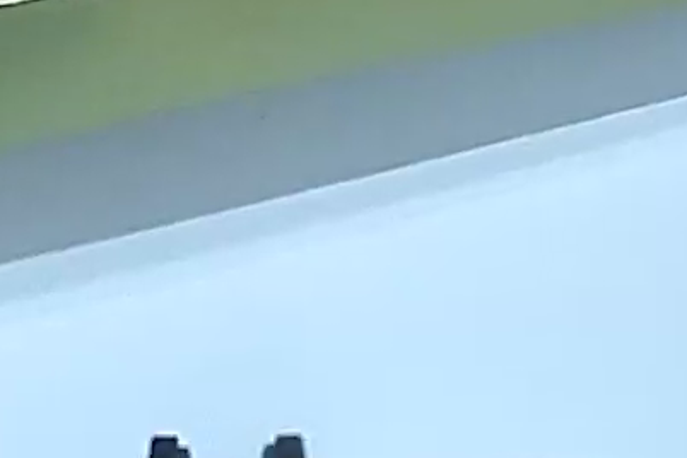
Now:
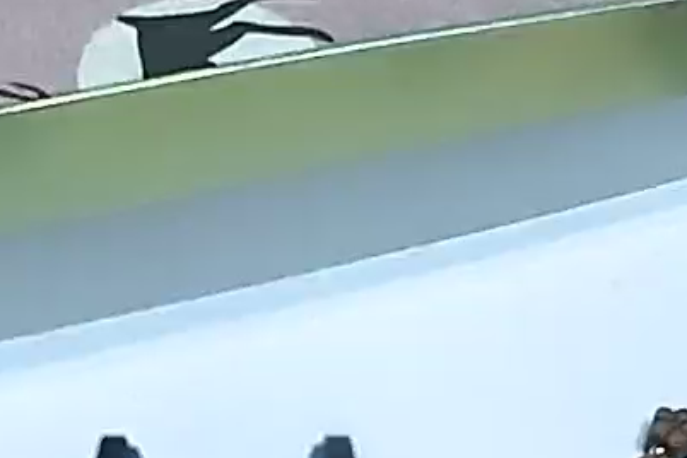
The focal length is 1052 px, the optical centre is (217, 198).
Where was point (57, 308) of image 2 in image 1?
[139, 210]
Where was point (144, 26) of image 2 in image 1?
out of view
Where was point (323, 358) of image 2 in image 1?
[431, 260]
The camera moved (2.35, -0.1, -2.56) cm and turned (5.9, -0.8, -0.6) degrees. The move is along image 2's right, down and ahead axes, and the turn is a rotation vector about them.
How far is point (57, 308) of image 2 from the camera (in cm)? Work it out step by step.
Same point in image 1: (139, 210)
Lens distortion: small
Without the rotation = (139, 210) rotated by (-5.9, 0.8, 0.6) degrees = (153, 318)
Parallax in x = 153 − 57 = 96 px
Pixels from centre = 153 − 217 = -64 px
Depth = (focal length × move right − pixels from centre × move ahead) / parallax = (1052 × 2.35 − (-64) × (-2.56)) / 96 = (2472.2 − 163.84) / 96 = 2308.36 / 96 = 24.0 cm
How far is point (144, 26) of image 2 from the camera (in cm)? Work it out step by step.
Same point in image 1: out of view, so can't triangulate
Depth by eye ≈ 32.3 cm
